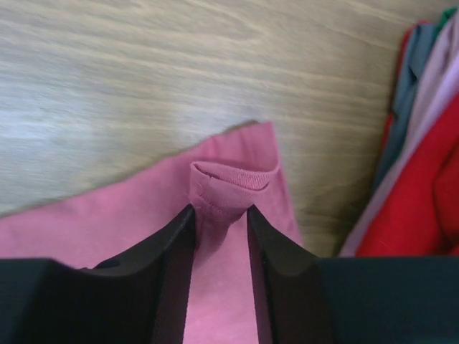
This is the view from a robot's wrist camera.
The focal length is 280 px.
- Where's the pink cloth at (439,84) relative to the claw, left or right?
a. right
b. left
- a
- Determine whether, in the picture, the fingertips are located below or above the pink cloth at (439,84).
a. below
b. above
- a
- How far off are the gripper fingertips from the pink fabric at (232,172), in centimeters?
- 2.2 cm
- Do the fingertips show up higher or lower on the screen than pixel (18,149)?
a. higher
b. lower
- b
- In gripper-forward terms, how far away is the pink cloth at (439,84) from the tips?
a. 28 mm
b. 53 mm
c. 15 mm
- b
